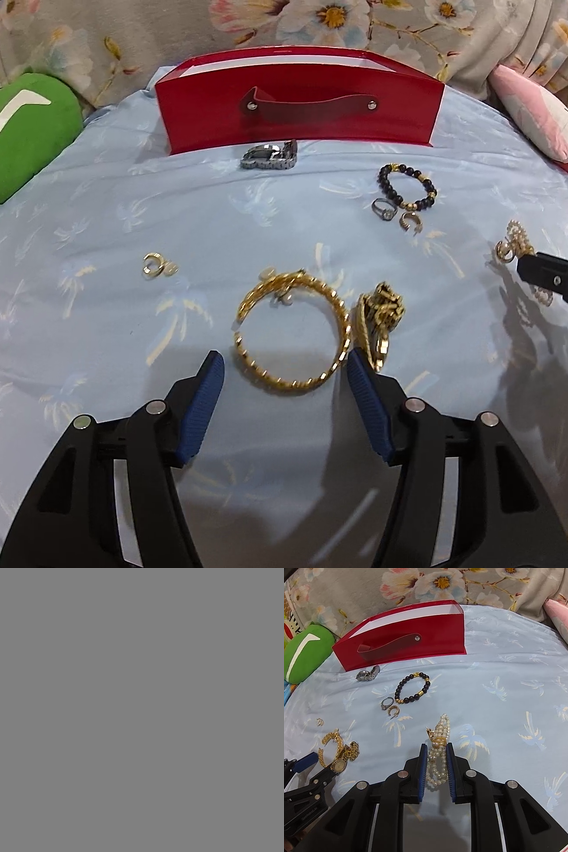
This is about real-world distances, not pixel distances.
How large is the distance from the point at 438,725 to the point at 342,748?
0.143 metres

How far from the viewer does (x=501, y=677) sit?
0.198m

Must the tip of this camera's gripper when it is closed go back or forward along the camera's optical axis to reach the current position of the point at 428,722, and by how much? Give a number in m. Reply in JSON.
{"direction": "forward", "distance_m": 0.045}

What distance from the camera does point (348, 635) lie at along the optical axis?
320 millimetres

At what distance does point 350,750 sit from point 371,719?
58 millimetres

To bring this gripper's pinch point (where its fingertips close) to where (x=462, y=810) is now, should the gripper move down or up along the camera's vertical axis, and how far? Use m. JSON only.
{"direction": "down", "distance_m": 0.055}

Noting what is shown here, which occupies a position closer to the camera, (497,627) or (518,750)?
(518,750)

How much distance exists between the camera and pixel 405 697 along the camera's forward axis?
0.209 m

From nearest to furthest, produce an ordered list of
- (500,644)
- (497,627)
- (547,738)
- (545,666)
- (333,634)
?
1. (547,738)
2. (545,666)
3. (500,644)
4. (497,627)
5. (333,634)

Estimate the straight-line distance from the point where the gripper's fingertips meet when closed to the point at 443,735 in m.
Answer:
0.017

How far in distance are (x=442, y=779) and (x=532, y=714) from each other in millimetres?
150

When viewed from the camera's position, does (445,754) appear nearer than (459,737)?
Yes

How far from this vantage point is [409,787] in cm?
6.9

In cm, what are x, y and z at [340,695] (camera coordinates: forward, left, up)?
(25.7, 18.9, 3.4)

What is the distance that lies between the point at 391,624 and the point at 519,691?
0.858 feet

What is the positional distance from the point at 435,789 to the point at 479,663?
220 millimetres

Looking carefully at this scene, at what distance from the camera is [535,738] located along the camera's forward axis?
0.125 m

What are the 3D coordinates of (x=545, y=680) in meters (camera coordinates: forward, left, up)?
(0.179, -0.225, 0.060)

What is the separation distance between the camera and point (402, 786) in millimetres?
71

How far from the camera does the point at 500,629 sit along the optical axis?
1.112 feet

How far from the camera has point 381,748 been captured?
0.527 feet

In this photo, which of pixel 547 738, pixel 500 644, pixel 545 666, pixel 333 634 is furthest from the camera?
pixel 333 634

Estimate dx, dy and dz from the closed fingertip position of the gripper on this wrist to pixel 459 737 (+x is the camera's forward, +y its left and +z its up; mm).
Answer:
(24, -26, 10)

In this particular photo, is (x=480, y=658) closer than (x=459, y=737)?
No

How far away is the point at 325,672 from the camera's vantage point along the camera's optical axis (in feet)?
1.267

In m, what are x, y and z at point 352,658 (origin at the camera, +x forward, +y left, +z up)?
(0.292, 0.190, 0.131)

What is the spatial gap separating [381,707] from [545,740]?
24.0 centimetres
